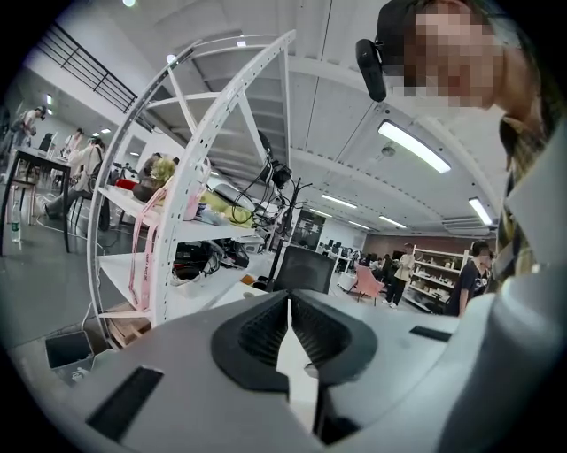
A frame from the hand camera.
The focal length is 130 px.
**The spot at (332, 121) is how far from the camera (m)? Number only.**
1.755

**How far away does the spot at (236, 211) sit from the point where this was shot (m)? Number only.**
0.698

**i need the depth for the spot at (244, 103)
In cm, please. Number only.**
33.0

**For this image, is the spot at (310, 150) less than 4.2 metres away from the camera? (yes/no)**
yes

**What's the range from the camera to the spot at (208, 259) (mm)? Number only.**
758

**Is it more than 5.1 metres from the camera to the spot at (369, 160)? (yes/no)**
no

